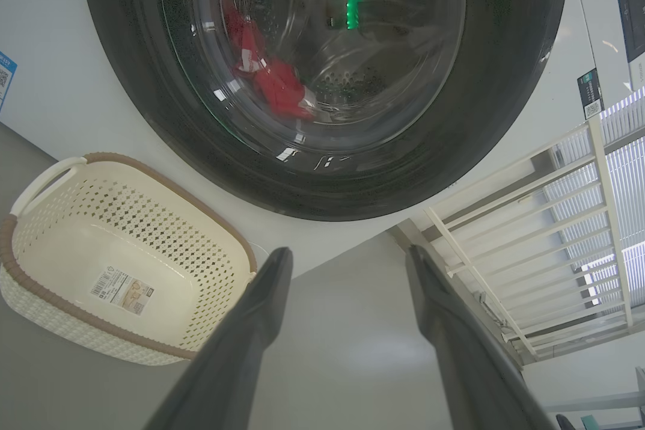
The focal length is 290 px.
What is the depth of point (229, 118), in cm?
38.6
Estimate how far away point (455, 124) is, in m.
0.365
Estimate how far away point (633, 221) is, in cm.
183.6
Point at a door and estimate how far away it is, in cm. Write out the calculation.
Pixel: (492, 116)
Edges: (137, 109), (522, 109)
Apparent span = 522 − 137 = 385 px
True span ≈ 45.9 cm
Depth = focal length × true span / apparent span = 290 × 45.9 / 385 = 34.6 cm
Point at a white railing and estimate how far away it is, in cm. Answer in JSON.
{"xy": [608, 189], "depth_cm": 155.2}
